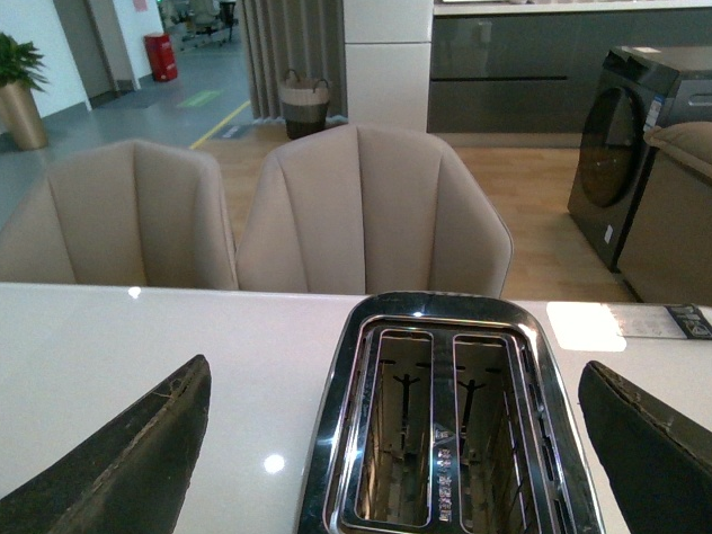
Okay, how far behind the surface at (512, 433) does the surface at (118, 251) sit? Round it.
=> The surface at (118, 251) is farther by 56 cm.
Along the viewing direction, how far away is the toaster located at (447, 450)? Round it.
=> Maybe 25 cm.
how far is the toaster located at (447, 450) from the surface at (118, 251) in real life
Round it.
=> Roughly 80 cm.
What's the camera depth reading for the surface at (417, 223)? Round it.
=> Around 88 cm.
